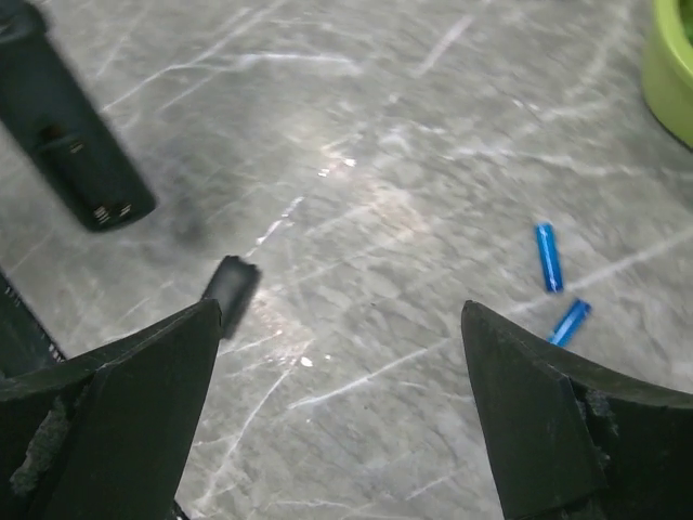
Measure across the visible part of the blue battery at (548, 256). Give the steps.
Real span ≈ 4.3 cm
Endpoints: (542, 224), (555, 292)
Span in pixels = √((555 - 542)² + (292 - 224)²) = 69 px
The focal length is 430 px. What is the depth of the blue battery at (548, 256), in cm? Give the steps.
Distance from the camera = focal length · real span / span in pixels = 430 · 4.3 / 69 = 26.8 cm
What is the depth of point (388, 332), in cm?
28.3
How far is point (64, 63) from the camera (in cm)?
21.4
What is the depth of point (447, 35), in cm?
30.5
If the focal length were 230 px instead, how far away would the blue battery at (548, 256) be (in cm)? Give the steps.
Distance from the camera = focal length · real span / span in pixels = 230 · 4.3 / 69 = 14.3 cm
